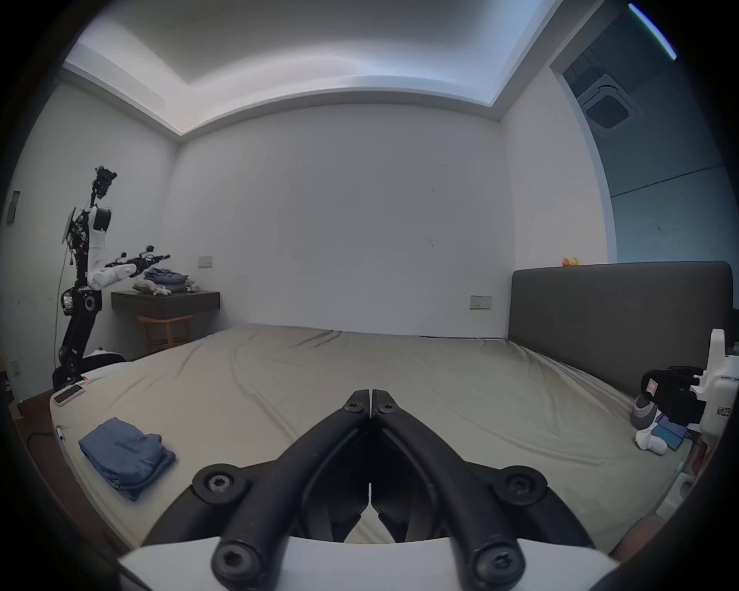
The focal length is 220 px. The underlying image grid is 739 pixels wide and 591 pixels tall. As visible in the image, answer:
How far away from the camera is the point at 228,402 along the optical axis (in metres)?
0.50

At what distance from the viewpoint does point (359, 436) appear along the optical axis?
0.08 metres

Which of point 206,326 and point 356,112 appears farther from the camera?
point 206,326

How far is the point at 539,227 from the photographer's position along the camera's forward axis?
42.91 inches

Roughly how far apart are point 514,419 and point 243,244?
6.066 feet

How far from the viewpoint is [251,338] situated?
1153 millimetres

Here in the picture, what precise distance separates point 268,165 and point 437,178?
1.29m

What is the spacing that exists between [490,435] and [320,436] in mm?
557

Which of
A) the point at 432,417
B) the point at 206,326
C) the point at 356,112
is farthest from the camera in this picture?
the point at 206,326

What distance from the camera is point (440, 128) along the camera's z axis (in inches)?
52.81

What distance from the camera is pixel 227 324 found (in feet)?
4.95

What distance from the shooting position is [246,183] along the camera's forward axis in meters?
1.42

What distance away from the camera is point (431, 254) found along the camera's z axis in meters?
1.42

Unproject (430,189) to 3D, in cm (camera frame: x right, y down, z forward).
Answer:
(42.3, -75.6, 138.6)

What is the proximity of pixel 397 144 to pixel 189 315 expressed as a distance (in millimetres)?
1921

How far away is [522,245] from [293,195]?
168.9 cm

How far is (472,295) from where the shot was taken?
56.02 inches

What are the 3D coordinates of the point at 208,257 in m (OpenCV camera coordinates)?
(-1.338, -0.323, 1.476)

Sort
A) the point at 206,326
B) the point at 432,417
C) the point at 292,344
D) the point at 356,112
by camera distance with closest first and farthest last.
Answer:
1. the point at 432,417
2. the point at 292,344
3. the point at 356,112
4. the point at 206,326

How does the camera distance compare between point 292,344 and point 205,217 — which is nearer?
point 292,344

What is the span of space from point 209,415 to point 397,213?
1.45 m

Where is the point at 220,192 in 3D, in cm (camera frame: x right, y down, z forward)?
(-125.7, -87.5, 142.8)

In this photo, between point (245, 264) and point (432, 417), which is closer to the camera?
point (432, 417)
